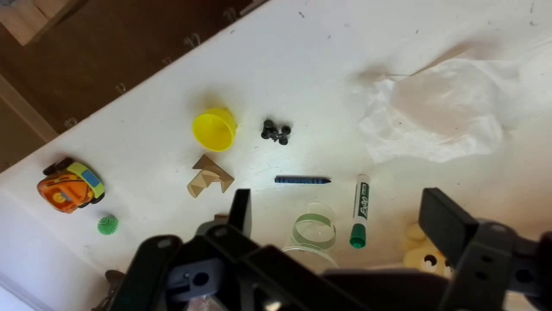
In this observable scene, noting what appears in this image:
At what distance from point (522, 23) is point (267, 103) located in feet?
0.922

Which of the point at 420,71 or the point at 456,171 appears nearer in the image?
the point at 420,71

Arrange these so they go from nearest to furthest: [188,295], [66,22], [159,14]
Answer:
[188,295] < [159,14] < [66,22]

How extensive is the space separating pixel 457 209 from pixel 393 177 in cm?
32.7

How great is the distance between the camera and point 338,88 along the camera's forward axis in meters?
0.385

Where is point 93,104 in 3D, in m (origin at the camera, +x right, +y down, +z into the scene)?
(-0.998, -0.288, 1.710)

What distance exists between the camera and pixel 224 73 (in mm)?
410

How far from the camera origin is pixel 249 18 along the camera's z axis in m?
0.360

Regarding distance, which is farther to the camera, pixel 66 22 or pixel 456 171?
pixel 66 22

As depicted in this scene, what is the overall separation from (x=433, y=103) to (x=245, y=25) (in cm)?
23.0

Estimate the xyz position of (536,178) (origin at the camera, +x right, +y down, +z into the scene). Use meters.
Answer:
(0.322, 0.026, 0.396)

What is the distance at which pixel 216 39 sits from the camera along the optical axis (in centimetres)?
38.5

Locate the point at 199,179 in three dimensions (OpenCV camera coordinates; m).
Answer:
(-0.119, 0.033, 0.475)

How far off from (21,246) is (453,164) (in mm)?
885

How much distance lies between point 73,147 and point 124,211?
0.167 meters

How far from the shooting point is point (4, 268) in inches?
26.66

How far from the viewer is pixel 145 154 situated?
541 millimetres

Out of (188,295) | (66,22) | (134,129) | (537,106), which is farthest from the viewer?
(66,22)

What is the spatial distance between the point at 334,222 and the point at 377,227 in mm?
68

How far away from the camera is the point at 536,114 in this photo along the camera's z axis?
34.9 centimetres

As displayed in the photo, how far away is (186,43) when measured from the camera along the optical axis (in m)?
1.358

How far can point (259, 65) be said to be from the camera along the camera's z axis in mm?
391
